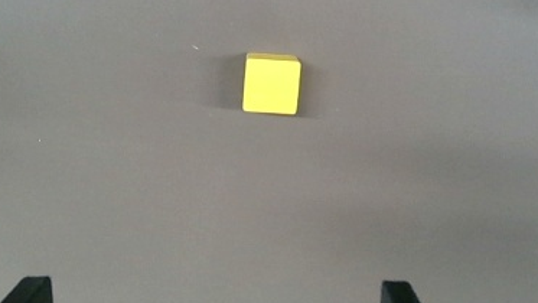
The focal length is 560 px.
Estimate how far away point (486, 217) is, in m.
0.58
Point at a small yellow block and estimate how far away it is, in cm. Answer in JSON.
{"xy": [273, 75], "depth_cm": 50.3}
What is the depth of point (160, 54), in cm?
55.2
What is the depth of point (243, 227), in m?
0.58
